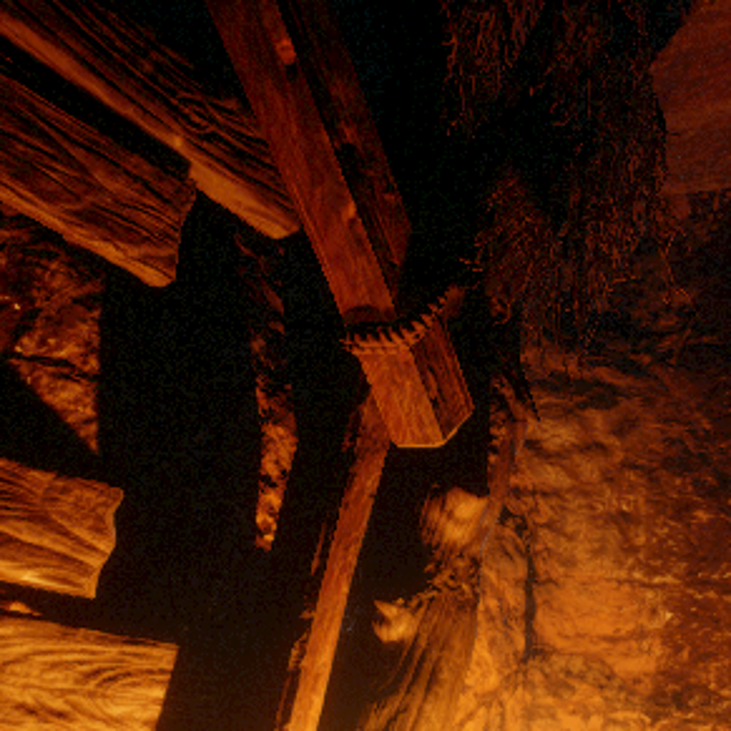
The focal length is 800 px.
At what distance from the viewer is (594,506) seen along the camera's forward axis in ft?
11.6

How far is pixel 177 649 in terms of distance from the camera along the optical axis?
5.88 feet

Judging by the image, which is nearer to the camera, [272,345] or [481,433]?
[481,433]

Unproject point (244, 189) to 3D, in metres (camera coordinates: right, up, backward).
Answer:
(-0.29, 0.41, -2.04)

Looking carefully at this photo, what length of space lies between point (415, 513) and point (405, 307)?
62 cm

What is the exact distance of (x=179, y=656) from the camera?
70.7 inches

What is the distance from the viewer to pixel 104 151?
1.77 m

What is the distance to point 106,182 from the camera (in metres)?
1.77

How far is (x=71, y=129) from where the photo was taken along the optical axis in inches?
68.0

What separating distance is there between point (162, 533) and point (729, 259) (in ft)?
9.72

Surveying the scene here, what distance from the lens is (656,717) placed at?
10.1 ft

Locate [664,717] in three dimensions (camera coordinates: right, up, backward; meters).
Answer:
(1.22, -1.44, -3.08)

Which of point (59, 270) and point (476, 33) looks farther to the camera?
point (476, 33)

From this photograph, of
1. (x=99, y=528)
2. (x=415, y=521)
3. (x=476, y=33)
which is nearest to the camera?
(x=99, y=528)

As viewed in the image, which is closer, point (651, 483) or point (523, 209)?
point (523, 209)

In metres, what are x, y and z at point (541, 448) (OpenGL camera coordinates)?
(0.80, -0.39, -3.62)

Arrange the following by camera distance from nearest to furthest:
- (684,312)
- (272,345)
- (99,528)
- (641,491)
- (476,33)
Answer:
(99,528) < (476,33) < (272,345) < (641,491) < (684,312)

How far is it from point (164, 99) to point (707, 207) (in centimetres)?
290

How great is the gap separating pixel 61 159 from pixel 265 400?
3.05 ft

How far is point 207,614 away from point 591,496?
2.09 metres

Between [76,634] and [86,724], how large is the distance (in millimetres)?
200

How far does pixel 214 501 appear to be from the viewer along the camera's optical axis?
2.13m

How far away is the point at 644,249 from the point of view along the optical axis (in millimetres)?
4071
